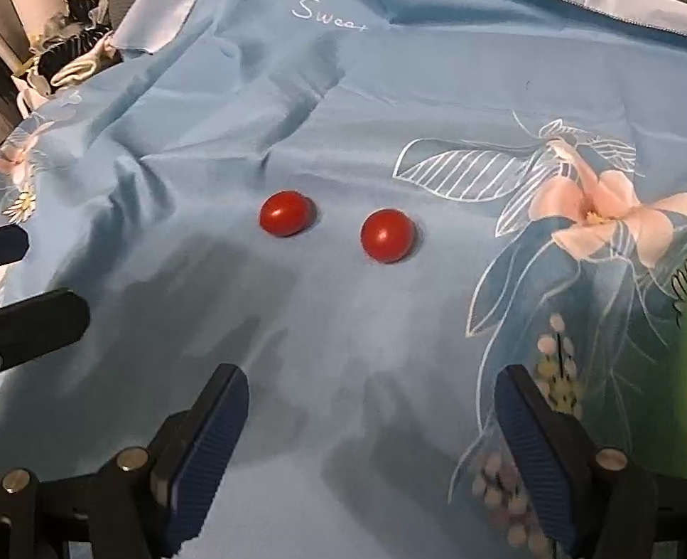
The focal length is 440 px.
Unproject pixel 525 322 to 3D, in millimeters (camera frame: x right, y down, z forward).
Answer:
(75, 18, 168)

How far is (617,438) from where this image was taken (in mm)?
151

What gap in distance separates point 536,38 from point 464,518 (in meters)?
0.427

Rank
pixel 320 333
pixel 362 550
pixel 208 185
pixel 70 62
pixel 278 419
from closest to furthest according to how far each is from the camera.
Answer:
pixel 362 550 → pixel 278 419 → pixel 320 333 → pixel 208 185 → pixel 70 62

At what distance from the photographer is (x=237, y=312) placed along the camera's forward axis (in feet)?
0.764

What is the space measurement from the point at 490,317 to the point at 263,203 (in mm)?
156

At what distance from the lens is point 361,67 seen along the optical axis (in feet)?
1.181

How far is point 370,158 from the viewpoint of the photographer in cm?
24.3

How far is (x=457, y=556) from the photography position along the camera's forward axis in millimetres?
140

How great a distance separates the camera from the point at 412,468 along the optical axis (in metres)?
0.169

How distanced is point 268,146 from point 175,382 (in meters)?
0.153

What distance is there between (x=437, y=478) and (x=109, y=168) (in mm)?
291

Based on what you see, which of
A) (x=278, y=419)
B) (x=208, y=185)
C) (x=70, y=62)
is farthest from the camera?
(x=70, y=62)

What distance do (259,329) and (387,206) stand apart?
99mm

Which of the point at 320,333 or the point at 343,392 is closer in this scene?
the point at 343,392

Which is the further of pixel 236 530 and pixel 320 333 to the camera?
pixel 320 333

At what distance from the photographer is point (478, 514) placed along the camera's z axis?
0.149 meters

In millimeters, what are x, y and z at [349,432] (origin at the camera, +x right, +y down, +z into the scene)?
(2, 67, 183)

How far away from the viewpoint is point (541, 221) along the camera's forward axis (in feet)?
0.637

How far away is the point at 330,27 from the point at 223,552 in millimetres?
485

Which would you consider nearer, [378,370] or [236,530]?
[236,530]

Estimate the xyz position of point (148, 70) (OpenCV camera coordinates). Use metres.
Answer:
(-0.223, -0.229, 0.414)

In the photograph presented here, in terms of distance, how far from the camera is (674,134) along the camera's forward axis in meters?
0.243
